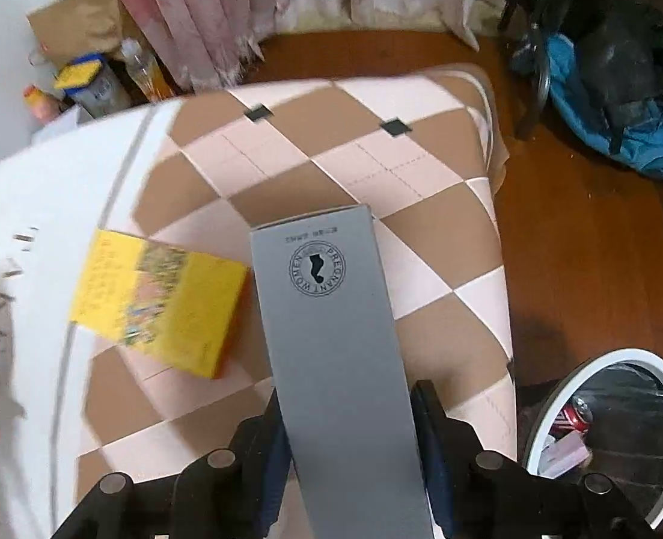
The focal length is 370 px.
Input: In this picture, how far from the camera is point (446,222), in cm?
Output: 16.6cm
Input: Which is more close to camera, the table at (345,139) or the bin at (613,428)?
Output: The table
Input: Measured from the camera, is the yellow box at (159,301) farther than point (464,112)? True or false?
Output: False
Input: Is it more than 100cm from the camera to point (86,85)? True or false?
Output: False
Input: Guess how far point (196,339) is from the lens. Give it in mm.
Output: 148mm
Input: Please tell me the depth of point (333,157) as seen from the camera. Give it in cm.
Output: 18.2cm
